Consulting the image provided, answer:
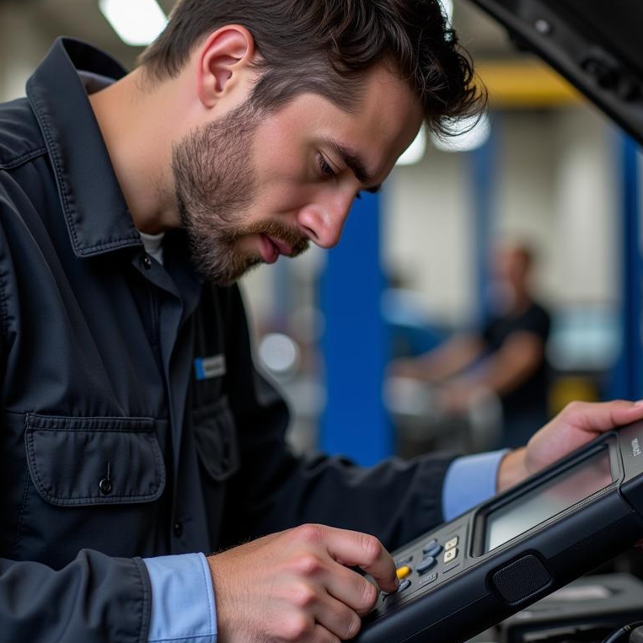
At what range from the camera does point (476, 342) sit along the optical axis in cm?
615

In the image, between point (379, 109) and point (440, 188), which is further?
point (440, 188)

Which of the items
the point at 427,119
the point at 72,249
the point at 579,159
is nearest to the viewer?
the point at 72,249

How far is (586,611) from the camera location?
4.00 feet

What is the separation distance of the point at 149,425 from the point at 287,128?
37 cm

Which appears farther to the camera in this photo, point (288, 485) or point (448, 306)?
point (448, 306)

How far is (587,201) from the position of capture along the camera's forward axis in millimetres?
12909

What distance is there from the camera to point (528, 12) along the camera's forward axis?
1.31 m

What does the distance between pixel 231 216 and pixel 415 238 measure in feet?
47.0

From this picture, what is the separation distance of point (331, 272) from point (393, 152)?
6.51 feet

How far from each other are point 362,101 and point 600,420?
490mm

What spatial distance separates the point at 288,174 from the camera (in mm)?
1147

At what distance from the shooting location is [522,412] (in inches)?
195

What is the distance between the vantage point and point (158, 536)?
110 centimetres

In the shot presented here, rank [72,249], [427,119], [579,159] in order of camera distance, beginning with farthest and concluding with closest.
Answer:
1. [579,159]
2. [427,119]
3. [72,249]

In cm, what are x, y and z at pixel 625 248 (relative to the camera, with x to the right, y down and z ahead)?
(176, -43, 571)

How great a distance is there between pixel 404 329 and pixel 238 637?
262 inches

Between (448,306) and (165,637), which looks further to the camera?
(448,306)

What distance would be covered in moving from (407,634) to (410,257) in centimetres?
1464

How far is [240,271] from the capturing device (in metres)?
1.26

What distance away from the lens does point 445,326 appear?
1393 centimetres

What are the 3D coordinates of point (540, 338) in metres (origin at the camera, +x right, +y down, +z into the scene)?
(1.09, 0.08, 4.88)

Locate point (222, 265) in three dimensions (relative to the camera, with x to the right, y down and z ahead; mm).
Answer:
(-124, -71, 1243)
